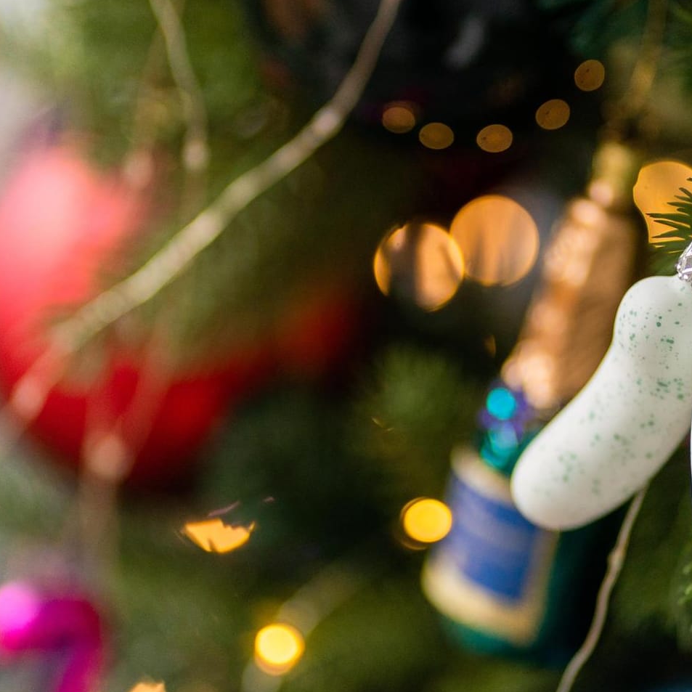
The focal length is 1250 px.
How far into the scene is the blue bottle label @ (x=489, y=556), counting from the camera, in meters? approx. 0.424m
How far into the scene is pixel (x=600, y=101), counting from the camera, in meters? approx. 0.484m
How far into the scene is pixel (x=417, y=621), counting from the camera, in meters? approx. 0.525m
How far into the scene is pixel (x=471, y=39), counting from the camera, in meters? approx. 0.403m
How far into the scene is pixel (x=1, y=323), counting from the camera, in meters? approx. 0.521m
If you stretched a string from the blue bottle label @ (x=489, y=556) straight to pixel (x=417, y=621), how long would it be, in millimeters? approx. 113mm
